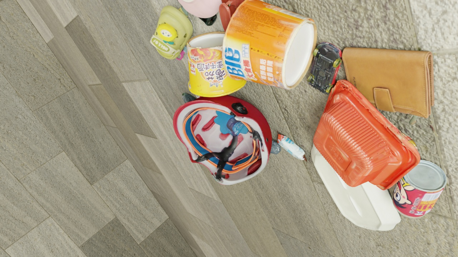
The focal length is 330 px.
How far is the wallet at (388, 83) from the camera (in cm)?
51.4
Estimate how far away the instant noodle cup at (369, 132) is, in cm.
57.4
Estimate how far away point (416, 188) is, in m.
0.542
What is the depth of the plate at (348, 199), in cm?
73.5
